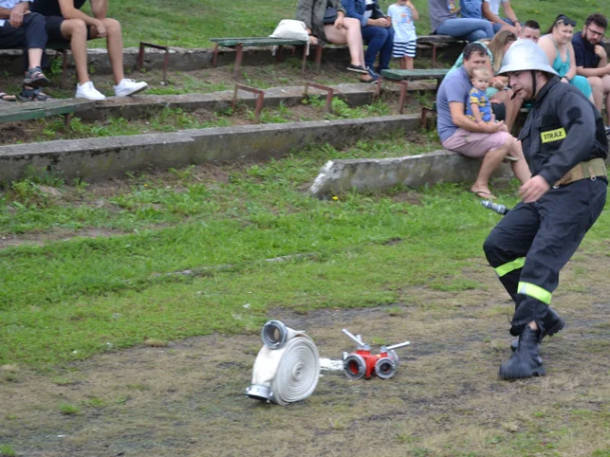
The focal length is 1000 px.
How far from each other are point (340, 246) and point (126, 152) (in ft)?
7.61

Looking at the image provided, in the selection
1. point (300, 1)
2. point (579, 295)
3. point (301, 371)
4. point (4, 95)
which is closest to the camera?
point (301, 371)

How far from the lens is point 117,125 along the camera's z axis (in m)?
10.3

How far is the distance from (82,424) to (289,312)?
7.13 feet

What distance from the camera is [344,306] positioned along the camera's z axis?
273 inches

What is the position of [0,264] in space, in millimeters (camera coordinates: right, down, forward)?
(-2187, 256, 7229)

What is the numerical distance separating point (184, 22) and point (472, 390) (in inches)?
405

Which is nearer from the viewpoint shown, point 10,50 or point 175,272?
point 175,272

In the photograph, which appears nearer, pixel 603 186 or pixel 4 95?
pixel 603 186

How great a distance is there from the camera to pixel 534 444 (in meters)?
4.66

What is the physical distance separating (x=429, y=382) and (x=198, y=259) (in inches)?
107

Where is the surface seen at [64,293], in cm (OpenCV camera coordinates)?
(-164, 44, 686)

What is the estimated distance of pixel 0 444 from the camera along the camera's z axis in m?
4.64

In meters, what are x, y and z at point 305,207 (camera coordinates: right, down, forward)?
(0.00, -0.20, 9.33)

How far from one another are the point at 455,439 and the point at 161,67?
27.9 ft

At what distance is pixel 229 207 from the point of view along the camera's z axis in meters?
9.07

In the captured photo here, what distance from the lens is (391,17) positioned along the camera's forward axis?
13465 millimetres

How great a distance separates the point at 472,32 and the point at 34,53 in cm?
663

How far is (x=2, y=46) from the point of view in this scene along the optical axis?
10.3m

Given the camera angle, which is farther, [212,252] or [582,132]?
[212,252]

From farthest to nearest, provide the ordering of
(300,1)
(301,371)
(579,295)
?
(300,1), (579,295), (301,371)

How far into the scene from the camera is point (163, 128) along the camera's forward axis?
10479 mm

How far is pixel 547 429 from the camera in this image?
485cm
